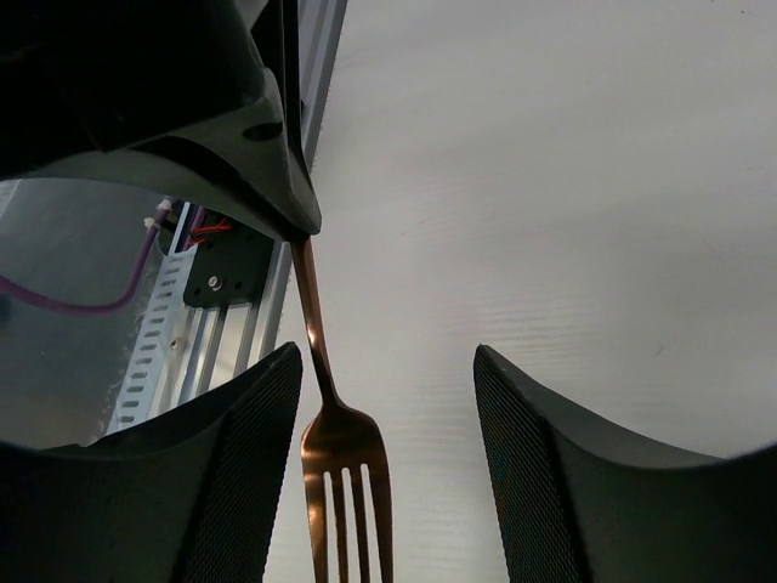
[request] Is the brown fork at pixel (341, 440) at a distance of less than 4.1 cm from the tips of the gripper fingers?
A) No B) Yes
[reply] B) Yes
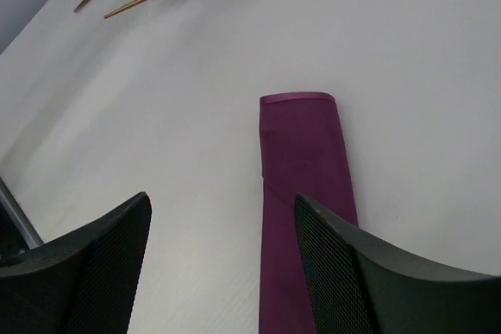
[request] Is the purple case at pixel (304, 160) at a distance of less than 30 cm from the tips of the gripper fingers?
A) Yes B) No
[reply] A) Yes
